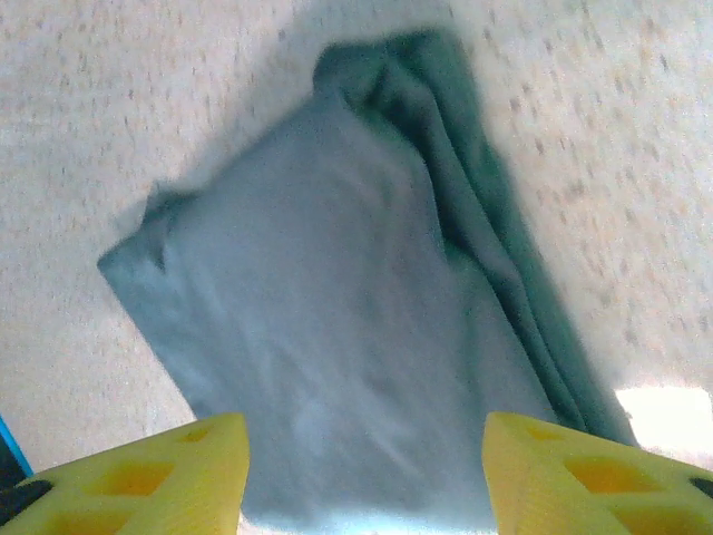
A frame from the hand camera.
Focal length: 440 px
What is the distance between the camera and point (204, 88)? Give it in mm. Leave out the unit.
220

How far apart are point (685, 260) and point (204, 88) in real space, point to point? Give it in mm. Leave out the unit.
222

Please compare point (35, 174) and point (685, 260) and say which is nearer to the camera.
point (685, 260)

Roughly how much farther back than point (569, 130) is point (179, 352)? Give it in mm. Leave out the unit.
121

